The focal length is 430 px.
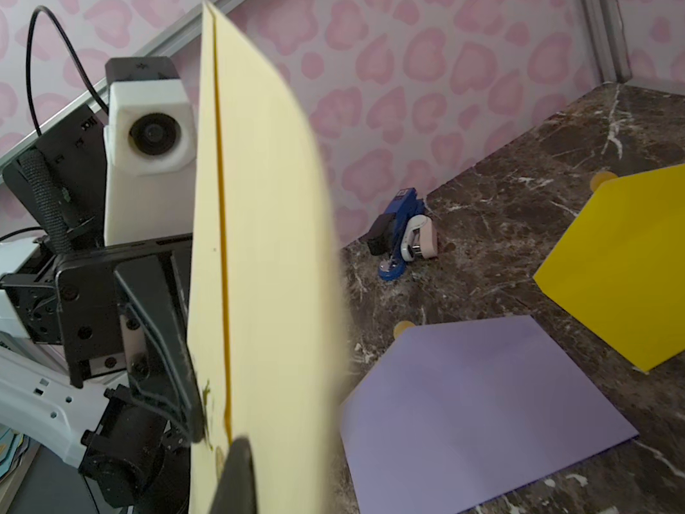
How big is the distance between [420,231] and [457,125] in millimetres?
211

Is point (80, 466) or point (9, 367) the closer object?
point (9, 367)

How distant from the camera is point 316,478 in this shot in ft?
0.229

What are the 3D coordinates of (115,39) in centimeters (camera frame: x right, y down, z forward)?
(-31.5, -28.3, 53.1)

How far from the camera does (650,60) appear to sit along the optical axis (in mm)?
674

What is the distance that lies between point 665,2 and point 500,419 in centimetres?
52.6

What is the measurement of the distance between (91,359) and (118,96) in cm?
11.6

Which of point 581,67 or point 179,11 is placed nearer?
point 179,11

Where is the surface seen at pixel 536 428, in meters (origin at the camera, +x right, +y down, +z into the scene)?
(0.152, 0.128, 0.409)

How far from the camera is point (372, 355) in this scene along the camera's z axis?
539 mm

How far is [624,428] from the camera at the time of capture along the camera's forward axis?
1.261 ft

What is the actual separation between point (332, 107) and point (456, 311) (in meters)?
0.332

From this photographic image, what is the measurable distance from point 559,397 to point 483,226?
24.2cm

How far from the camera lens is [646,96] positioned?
645 mm

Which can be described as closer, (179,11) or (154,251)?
(154,251)

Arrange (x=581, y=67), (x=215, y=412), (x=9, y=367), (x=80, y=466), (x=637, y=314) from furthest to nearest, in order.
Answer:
(x=581, y=67) → (x=637, y=314) → (x=80, y=466) → (x=9, y=367) → (x=215, y=412)

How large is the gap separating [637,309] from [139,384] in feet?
1.410

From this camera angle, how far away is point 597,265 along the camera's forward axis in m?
0.494

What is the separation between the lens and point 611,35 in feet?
2.242

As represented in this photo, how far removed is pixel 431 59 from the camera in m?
0.665

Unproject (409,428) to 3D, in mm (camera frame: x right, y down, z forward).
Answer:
(58, 152, 455)

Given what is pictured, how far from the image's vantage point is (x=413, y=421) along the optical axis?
45.9 centimetres

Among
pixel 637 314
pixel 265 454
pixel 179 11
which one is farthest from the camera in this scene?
pixel 179 11
